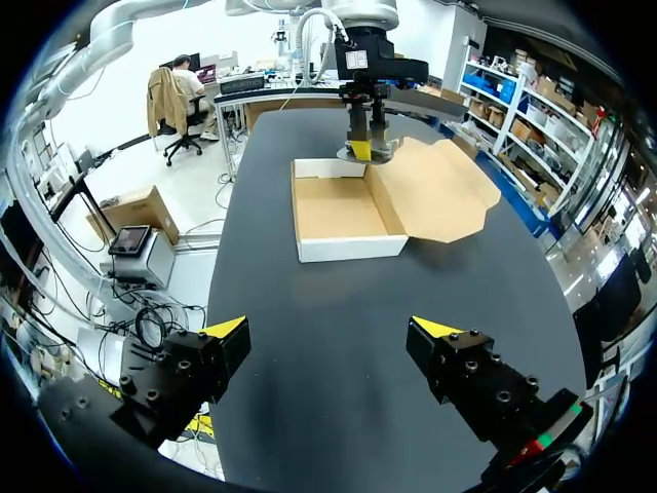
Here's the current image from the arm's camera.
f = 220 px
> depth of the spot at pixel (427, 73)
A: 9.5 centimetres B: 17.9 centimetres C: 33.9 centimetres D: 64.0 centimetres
B
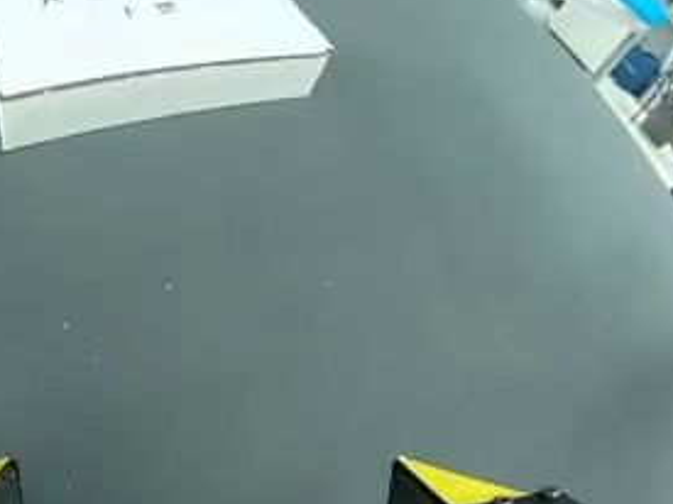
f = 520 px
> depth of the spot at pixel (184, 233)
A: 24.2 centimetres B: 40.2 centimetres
A
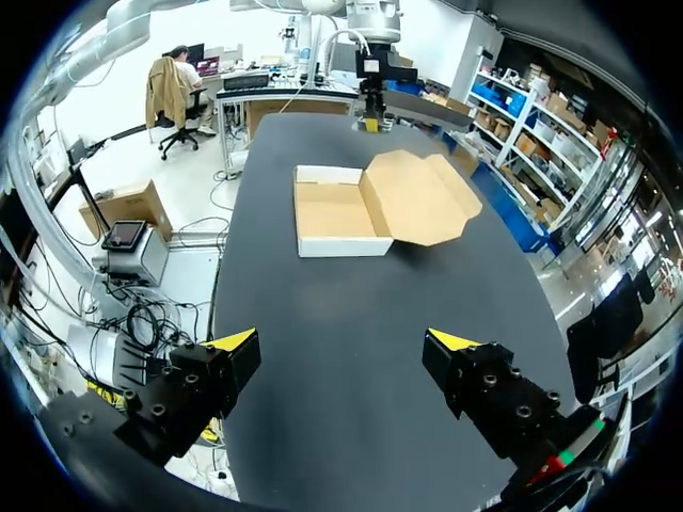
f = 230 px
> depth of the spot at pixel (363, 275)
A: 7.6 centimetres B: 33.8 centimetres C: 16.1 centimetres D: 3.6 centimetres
B
